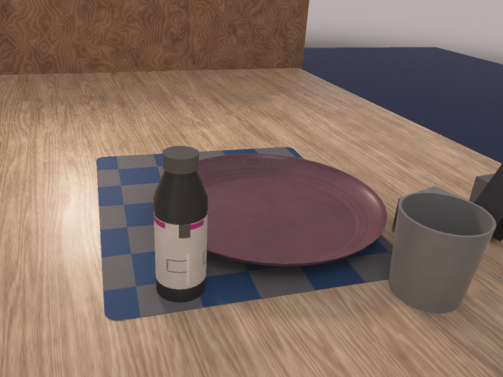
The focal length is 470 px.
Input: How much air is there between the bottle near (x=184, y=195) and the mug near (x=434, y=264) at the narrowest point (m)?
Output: about 0.175 metres
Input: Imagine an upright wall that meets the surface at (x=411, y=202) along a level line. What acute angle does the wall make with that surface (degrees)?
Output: about 4 deg
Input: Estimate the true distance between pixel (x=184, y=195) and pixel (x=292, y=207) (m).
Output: about 0.240 metres
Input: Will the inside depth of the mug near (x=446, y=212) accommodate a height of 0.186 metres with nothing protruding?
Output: no
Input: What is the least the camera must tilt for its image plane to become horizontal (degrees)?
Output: about 64 deg
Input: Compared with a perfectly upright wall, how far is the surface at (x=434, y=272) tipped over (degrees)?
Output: about 5 deg
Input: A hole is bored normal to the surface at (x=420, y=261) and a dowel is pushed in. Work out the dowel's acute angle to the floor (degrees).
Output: about 5 deg
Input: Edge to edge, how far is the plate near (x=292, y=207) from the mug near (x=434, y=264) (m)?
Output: about 0.026 metres
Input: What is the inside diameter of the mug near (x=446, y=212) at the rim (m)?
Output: about 0.079 metres
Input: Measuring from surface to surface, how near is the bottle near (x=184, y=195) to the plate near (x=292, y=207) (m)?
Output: about 0.011 metres
